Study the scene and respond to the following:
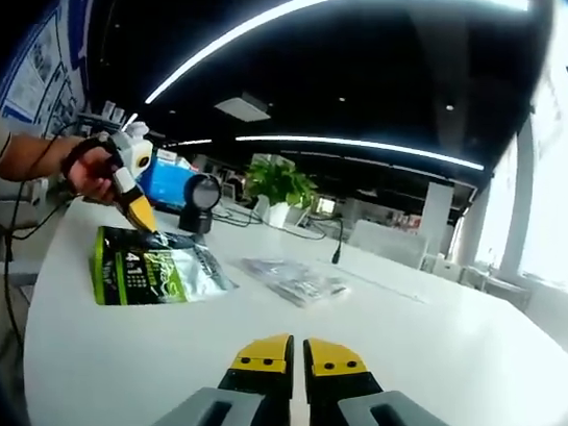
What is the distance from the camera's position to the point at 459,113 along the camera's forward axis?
2047 mm

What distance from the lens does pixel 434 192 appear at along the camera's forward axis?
4.412 m

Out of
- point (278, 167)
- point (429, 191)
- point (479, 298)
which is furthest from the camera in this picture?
point (429, 191)

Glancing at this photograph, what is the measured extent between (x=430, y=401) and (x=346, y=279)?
34.0 centimetres

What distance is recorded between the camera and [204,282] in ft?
0.753

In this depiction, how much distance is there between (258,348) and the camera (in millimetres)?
86

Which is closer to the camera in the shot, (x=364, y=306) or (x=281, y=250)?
(x=364, y=306)

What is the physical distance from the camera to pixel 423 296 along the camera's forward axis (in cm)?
41.5

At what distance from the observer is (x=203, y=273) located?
0.798 ft

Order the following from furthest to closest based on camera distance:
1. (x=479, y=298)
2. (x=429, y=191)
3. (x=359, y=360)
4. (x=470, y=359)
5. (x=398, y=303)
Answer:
(x=429, y=191) → (x=479, y=298) → (x=398, y=303) → (x=470, y=359) → (x=359, y=360)

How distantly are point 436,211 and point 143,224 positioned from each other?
5598mm

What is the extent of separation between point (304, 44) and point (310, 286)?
285.7 cm

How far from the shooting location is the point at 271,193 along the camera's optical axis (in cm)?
100.7

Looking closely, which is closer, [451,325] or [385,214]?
[451,325]

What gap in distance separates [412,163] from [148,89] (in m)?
6.189

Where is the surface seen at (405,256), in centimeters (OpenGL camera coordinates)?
(62.0, -21.8, -98.8)

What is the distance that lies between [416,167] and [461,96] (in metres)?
2.553

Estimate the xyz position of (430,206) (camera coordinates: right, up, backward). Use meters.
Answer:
(3.477, 0.213, -4.426)

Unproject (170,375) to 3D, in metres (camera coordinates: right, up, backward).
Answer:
(-0.075, -0.098, -0.096)

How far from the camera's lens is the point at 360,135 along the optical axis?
154.83 inches

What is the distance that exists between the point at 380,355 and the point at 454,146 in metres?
4.002

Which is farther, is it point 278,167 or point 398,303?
point 278,167

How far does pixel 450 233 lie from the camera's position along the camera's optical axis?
4523 mm
